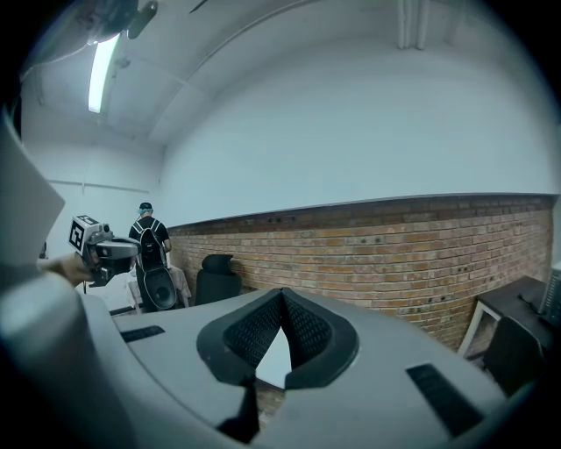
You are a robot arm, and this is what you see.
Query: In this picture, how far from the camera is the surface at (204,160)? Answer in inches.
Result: 48.9 in
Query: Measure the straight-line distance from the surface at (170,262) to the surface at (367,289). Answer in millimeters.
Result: 3063 mm
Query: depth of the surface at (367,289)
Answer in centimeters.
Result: 70.1 cm
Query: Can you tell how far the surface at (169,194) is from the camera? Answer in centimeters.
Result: 173.7 cm
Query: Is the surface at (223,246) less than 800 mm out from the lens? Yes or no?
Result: No
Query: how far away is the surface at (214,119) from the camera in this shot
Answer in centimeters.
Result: 122.2 cm
